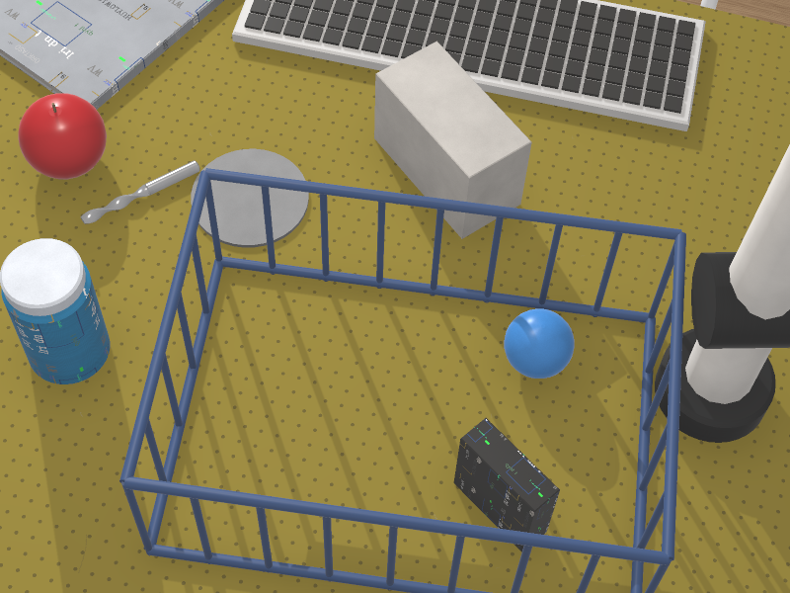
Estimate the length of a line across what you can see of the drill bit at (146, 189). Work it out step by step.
Physical span ≈ 11.3 cm
Endpoints: (82, 220), (198, 165)
Span in the image = √((198 - 82)² + (220 - 165)²) = 128 px
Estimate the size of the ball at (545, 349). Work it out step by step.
Physical span ≈ 5.6 cm
Endpoints: (514, 318), (564, 368)
Span in the image = √((564 - 514)² + (368 - 318)²) = 71 px
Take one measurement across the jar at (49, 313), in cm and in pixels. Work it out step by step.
Physical span ≈ 6.5 cm
Endpoints: (14, 327), (95, 295)
Span in the image = √((95 - 14)² + (327 - 295)²) = 87 px
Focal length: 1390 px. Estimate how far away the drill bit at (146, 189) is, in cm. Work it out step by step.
Depth = focal length × physical span / span in the image = 1390 × 11.3 / 128 = 122.7 cm
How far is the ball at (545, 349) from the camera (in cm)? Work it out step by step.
Depth = focal length × physical span / span in the image = 1390 × 5.6 / 71 = 109.6 cm
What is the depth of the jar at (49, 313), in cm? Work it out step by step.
Depth = focal length × physical span / span in the image = 1390 × 6.5 / 87 = 103.9 cm
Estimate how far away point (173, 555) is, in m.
1.051
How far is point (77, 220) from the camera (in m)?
1.215
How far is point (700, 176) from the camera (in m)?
1.257
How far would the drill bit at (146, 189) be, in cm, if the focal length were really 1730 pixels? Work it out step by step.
Depth = focal length × physical span / span in the image = 1730 × 11.3 / 128 = 152.7 cm
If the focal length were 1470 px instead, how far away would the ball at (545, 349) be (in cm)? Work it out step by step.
Depth = focal length × physical span / span in the image = 1470 × 5.6 / 71 = 115.9 cm
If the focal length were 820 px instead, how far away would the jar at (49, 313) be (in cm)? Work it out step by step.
Depth = focal length × physical span / span in the image = 820 × 6.5 / 87 = 61.3 cm
